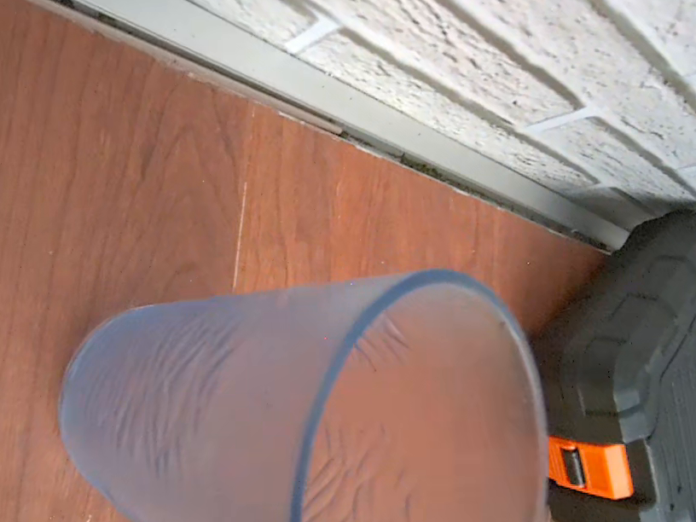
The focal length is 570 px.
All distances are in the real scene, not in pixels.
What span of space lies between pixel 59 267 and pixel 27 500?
77 mm

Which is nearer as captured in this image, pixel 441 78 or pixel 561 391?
pixel 441 78

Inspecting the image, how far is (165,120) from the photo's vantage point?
0.785 ft

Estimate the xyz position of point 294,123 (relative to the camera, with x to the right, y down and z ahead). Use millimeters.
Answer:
(-28, -64, 289)

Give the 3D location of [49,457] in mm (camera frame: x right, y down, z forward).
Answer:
(-108, 66, 198)

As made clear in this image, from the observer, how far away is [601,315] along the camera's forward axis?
40.3cm

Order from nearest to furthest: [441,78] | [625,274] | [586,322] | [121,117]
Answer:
[121,117]
[441,78]
[586,322]
[625,274]

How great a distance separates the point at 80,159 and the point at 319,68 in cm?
13.8

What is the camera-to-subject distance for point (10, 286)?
19.2cm

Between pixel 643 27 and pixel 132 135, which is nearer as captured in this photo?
pixel 132 135

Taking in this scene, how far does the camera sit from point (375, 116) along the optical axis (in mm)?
336

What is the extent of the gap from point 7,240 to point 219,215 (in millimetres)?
89

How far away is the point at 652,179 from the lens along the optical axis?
0.45 m

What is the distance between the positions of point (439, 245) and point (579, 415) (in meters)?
0.13

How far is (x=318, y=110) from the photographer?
30.4cm

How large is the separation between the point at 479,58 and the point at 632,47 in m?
0.07

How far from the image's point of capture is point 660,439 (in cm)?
37.9

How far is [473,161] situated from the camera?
0.40 meters

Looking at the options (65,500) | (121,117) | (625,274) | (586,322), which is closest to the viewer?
(65,500)

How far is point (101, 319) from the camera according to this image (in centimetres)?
21.4

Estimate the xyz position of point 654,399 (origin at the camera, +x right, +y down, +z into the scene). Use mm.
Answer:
(188, 81, 372)

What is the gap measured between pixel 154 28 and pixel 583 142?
0.927 ft

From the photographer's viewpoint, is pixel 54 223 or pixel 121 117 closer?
pixel 54 223
